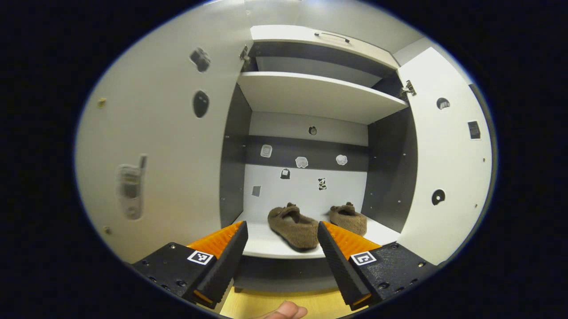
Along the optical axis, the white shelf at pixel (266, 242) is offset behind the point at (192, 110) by 0.164 m.
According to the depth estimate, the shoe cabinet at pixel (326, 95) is 0.346 m from the camera.
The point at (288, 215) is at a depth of 0.355 m.
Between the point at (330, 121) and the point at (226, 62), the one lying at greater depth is the point at (330, 121).
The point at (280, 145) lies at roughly 0.507 m from the camera.
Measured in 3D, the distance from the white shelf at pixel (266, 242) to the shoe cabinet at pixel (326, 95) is 0.470 m.
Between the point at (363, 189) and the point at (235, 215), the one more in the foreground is the point at (235, 215).
